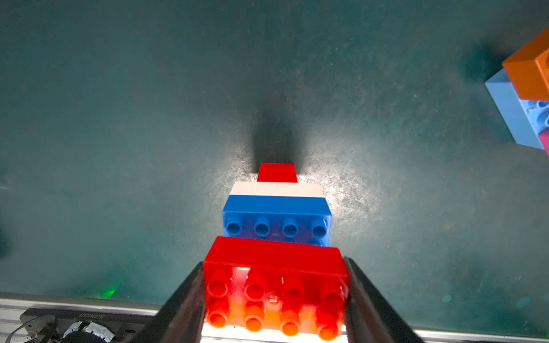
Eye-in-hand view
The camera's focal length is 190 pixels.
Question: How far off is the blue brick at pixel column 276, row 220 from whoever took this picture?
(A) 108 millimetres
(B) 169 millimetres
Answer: A

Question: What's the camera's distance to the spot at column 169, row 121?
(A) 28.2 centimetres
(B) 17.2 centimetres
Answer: B

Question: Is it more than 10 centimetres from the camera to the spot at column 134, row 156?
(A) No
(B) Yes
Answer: B

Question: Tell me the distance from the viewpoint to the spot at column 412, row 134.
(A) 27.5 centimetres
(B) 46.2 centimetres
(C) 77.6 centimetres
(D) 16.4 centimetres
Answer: D

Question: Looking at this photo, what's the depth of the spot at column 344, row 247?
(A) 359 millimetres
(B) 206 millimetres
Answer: B

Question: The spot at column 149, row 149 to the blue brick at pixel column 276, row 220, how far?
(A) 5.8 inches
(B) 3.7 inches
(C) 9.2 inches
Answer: A

